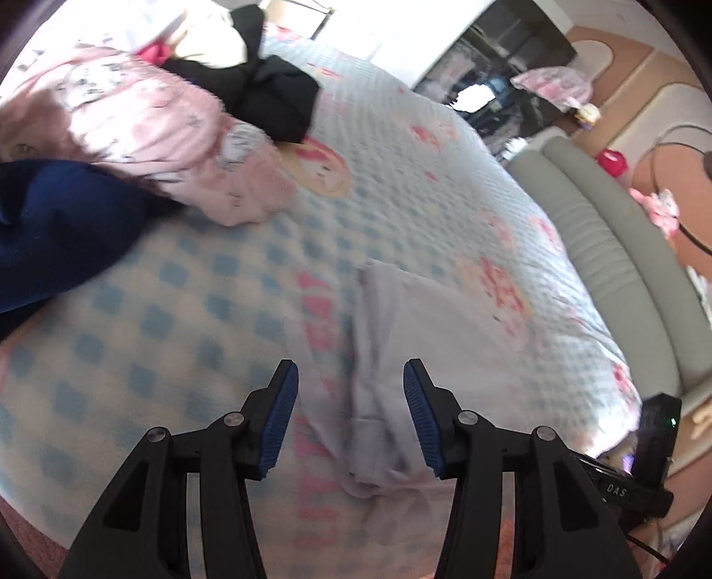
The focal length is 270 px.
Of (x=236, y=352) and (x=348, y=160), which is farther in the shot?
(x=348, y=160)

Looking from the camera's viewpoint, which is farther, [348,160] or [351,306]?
[348,160]

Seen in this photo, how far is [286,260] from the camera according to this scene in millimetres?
182

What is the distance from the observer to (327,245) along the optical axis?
0.219m

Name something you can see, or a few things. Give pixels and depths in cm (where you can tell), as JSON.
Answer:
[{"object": "pale lavender folded garment", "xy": [400, 338]}, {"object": "navy garment", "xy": [58, 222]}, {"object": "black garment", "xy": [263, 89], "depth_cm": 24.2}]

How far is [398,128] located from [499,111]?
180.0 centimetres

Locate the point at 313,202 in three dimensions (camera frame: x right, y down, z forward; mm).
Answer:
(-33, -87, 243)

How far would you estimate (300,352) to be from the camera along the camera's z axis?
15.4 centimetres

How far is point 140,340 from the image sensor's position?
3.85 inches

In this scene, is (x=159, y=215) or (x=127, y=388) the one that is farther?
(x=159, y=215)

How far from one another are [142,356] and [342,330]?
12.3 centimetres

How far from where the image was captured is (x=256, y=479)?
0.205 feet

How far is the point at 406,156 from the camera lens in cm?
50.6

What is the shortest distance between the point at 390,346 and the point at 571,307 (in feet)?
2.244

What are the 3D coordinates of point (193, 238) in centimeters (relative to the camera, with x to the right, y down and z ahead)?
(-9.5, -3.4, 14.5)

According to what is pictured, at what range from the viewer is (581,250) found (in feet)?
2.519

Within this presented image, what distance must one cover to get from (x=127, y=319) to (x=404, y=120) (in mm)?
850

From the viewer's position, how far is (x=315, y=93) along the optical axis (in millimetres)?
262
